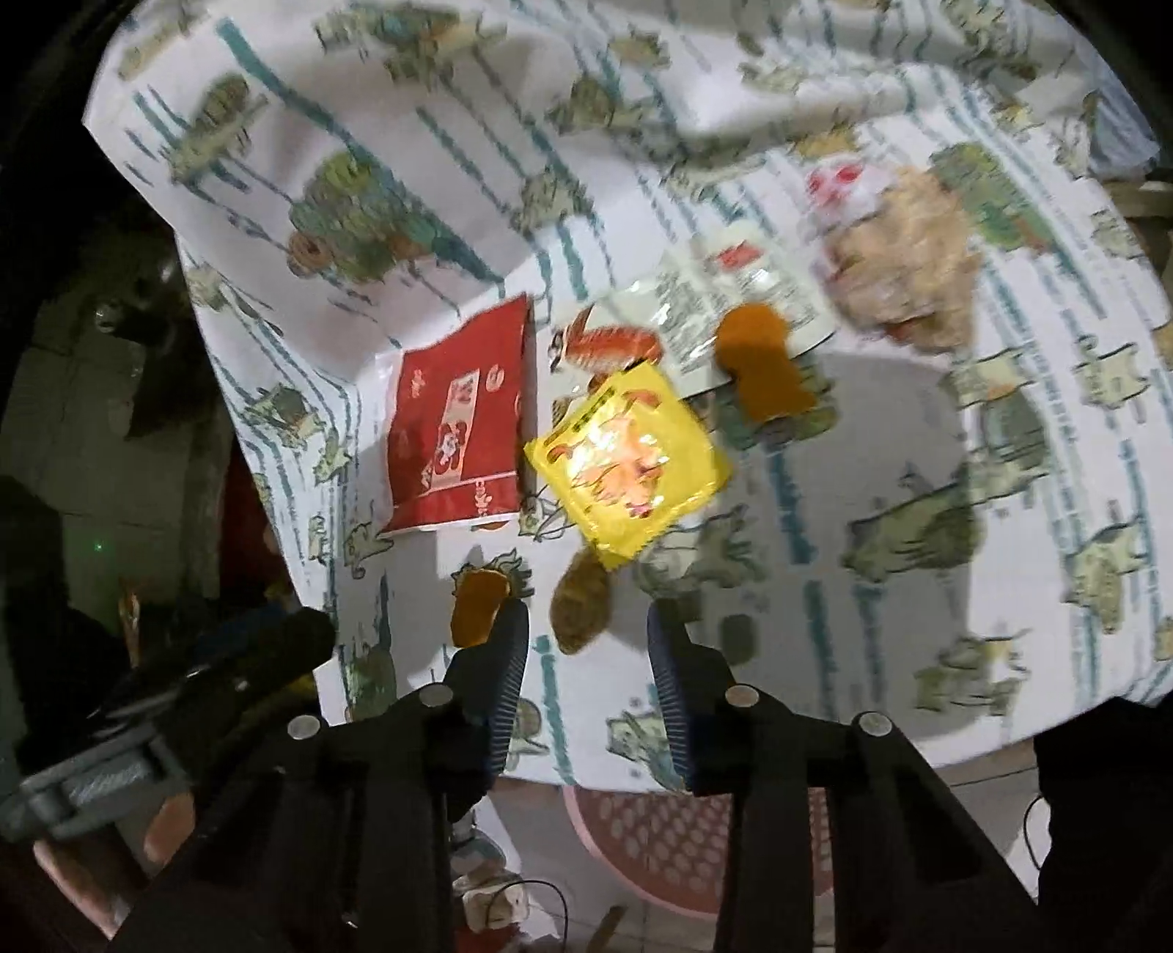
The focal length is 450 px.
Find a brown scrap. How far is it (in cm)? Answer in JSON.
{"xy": [580, 605], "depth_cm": 15.6}
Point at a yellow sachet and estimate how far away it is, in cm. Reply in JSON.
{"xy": [627, 466], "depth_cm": 16.0}
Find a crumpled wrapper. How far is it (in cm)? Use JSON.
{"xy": [902, 265], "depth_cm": 9.0}
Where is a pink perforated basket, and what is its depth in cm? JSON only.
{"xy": [660, 844], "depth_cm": 28.5}
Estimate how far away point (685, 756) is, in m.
0.071
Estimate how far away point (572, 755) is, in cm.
16.0
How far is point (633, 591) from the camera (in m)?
0.162
